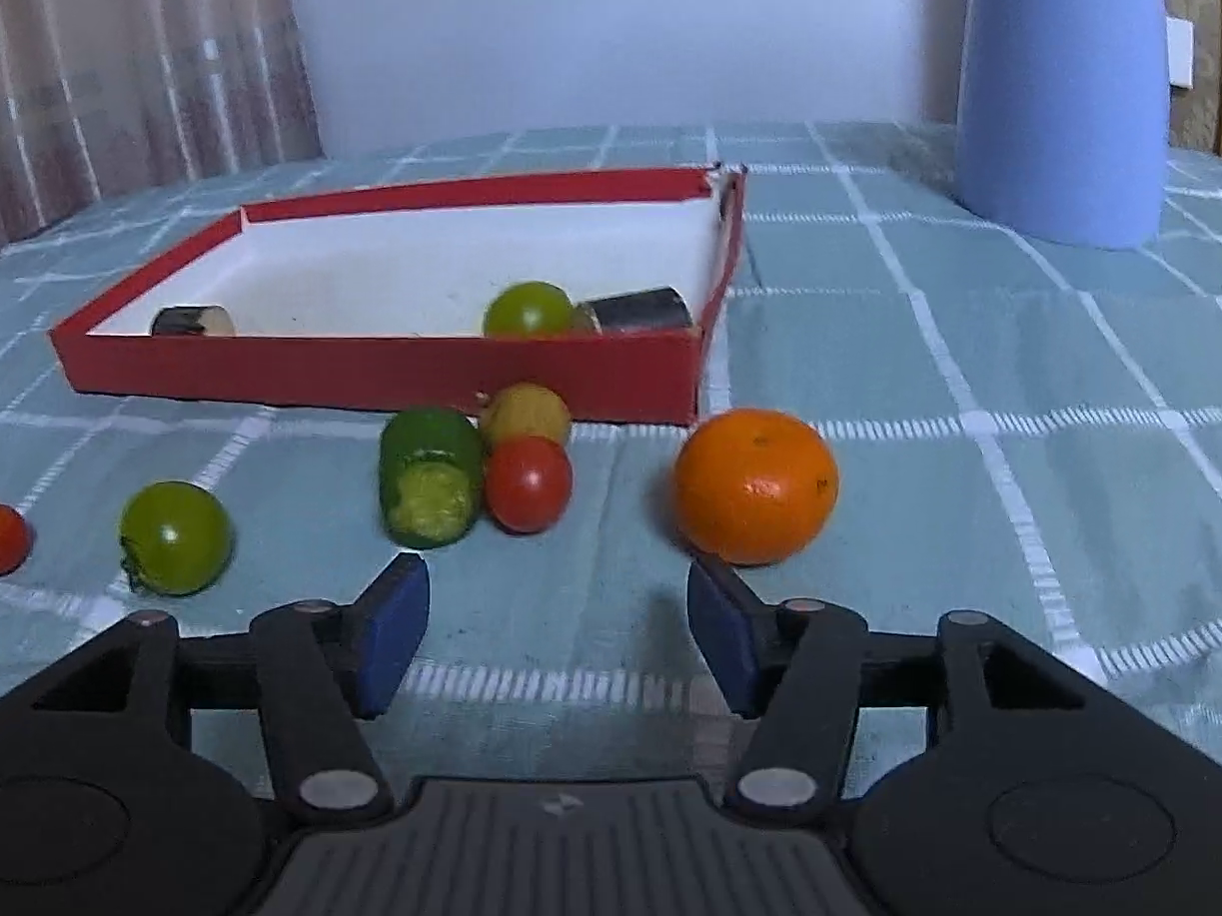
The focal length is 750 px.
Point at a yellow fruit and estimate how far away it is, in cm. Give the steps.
Pixel: (529, 413)
Edge pixels: (481, 417), (569, 413)
Size in the image = √((569 − 481)² + (417 − 413)²) = 88 px
True size ≈ 2.6 cm
Distance from the camera = focal length × true size / size in the image = 750 × 2.6 / 88 = 22.2 cm
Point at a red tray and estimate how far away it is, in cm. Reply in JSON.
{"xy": [389, 366], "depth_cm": 25.5}
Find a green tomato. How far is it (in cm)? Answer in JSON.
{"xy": [529, 311], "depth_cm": 26.6}
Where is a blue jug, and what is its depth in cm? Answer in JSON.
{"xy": [1063, 61], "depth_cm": 30.9}
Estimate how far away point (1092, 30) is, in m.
0.29
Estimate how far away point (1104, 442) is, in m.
0.20
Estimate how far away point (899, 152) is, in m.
0.52
